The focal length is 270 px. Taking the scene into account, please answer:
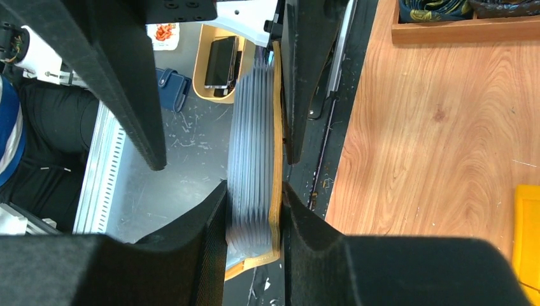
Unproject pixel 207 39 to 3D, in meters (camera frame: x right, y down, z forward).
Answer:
(-0.113, -0.212, 0.517)

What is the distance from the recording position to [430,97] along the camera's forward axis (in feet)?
1.22

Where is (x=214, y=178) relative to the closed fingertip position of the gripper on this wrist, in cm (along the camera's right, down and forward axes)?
(-9.2, 3.2, 36.4)

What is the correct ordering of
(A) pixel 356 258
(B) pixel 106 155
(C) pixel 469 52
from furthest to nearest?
(B) pixel 106 155 → (C) pixel 469 52 → (A) pixel 356 258

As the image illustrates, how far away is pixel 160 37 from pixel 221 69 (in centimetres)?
21.0

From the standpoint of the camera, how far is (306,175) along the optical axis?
441 mm

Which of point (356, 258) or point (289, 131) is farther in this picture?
point (289, 131)

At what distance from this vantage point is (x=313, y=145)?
440 mm

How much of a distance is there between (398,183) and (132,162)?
0.55 m

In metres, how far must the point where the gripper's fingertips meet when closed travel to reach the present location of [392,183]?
0.30

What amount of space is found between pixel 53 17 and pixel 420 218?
410 millimetres

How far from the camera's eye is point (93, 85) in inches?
4.04

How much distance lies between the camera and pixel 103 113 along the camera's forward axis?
684mm

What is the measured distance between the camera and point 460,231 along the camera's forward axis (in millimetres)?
342

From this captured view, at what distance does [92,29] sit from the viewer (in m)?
0.09

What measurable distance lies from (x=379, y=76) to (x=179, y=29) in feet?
1.39

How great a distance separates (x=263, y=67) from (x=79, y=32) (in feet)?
0.27

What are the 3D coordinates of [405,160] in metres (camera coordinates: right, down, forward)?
(0.190, 0.013, 0.377)

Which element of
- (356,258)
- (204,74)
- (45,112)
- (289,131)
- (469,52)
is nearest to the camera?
(356,258)

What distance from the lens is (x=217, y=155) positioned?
51.5cm

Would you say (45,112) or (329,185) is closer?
(329,185)

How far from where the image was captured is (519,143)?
1.064ft

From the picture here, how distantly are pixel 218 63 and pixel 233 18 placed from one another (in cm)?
20.4

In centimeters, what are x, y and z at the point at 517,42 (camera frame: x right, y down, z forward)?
(30.7, -13.4, 33.4)

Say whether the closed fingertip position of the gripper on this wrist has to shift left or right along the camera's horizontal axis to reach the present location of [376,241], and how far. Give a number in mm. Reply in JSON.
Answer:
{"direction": "right", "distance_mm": 19}

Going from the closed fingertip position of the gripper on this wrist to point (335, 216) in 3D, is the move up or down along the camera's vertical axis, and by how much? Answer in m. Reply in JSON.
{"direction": "down", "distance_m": 0.078}

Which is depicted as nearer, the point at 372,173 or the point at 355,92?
the point at 372,173
